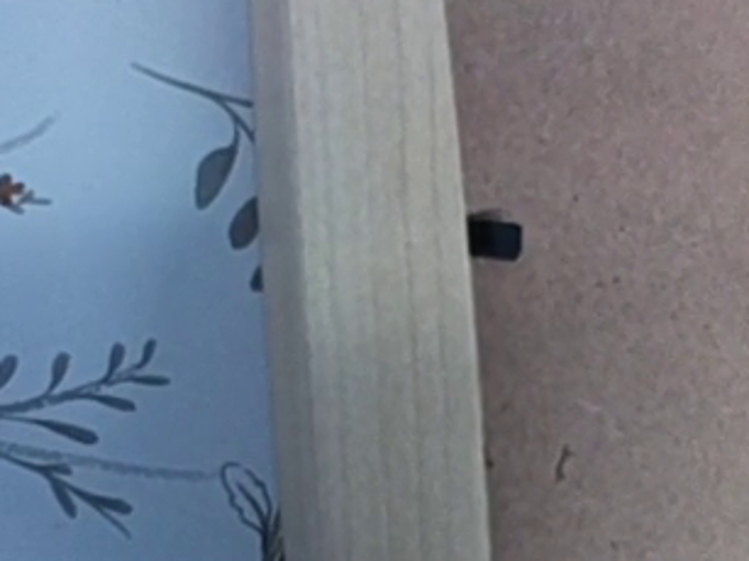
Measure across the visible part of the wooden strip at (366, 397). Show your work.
Physical span ≈ 2.1 cm
Endpoints: (276, 404), (476, 389)
Apparent span = √((476 - 276)² + (404 - 389)²) = 201 px
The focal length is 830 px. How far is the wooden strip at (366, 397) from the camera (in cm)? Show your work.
Depth = focal length × physical span / apparent span = 830 × 2.1 / 201 = 8.7 cm
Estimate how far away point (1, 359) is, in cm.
9.5
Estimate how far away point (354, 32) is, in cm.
8.3
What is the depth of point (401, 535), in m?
0.084
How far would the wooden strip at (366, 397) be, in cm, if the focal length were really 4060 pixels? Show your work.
Depth = focal length × physical span / apparent span = 4060 × 2.1 / 201 = 42.4 cm
